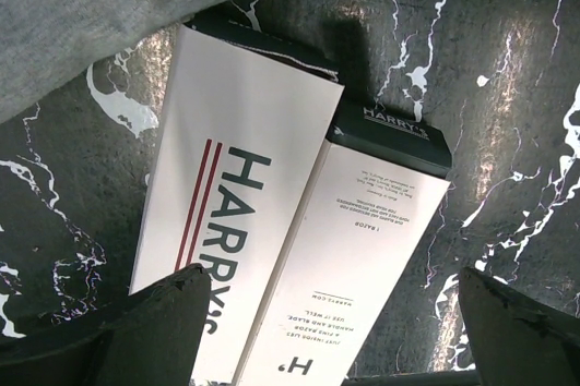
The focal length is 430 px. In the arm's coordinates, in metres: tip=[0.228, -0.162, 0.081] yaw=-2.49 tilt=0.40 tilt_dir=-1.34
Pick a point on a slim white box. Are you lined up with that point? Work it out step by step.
Slim white box: at (370, 198)
Going straight down, the gripper lands at: (323, 226)
Offset right in the image: about 0.020 m
Offset up in the image: about 0.012 m
Image right, in the arm's axes = (cos(yaw), sin(yaw)) = (cos(-2.49), sin(-2.49)) = (-0.795, -0.606)
Image up, in the arm's axes = (-sin(yaw), cos(yaw)) = (0.606, -0.795)
Move = offset right * image right + offset up * image up = 0.020 * (-0.795, -0.606) + 0.012 * (0.606, -0.795) = (-0.009, -0.022) m
New position = tip + move = (0.228, -0.162) + (-0.009, -0.022) = (0.219, -0.184) m
Length of the move = sqrt((-0.009)^2 + (-0.022)^2) = 0.024 m
Lined up (within 0.02 m)? 0.024 >= 0.02, so no
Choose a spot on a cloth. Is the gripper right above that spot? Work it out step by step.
Cloth: at (68, 11)
Going straight down, the gripper lands at: (323, 226)
Offset right in the image: about -0.078 m
Offset up in the image: about 0.083 m
Image right, in the arm's axes = (cos(yaw), sin(yaw)) = (cos(-2.49), sin(-2.49)) = (-0.795, -0.606)
Image up, in the arm's axes = (-sin(yaw), cos(yaw)) = (0.606, -0.795)
Move = offset right * image right + offset up * image up = -0.078 * (-0.795, -0.606) + 0.083 * (0.606, -0.795) = (0.112, -0.019) m
New position = tip + move = (0.228, -0.162) + (0.112, -0.019) = (0.340, -0.181) m
Length of the move = sqrt(0.112^2 + (-0.019)^2) = 0.114 m
Lined up (within 0.02 m)? 0.114 >= 0.02, so no
